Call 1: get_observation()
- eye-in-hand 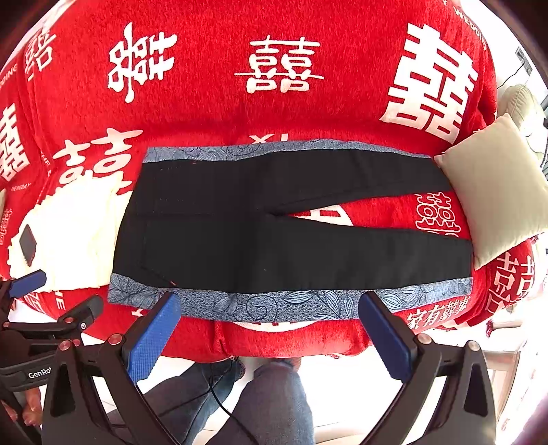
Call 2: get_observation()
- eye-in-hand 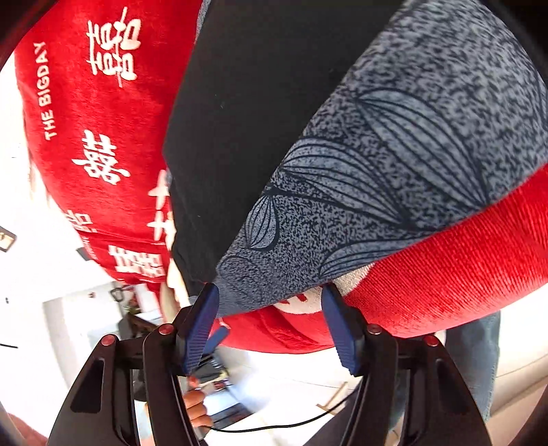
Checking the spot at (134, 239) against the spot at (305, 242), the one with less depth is the spot at (305, 242).
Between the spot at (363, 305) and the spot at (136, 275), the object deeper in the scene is the spot at (136, 275).
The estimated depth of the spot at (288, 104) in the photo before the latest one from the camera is 0.41 m.
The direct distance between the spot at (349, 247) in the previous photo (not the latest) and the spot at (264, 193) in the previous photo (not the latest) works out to 0.18 m.
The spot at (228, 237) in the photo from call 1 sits 0.35 m from the camera.
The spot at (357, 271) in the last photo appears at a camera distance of 0.10 m.
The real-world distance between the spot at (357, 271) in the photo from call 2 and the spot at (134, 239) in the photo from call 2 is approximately 0.97 m.
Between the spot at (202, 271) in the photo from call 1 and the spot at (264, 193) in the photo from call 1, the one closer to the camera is the spot at (202, 271) in the photo from call 1.
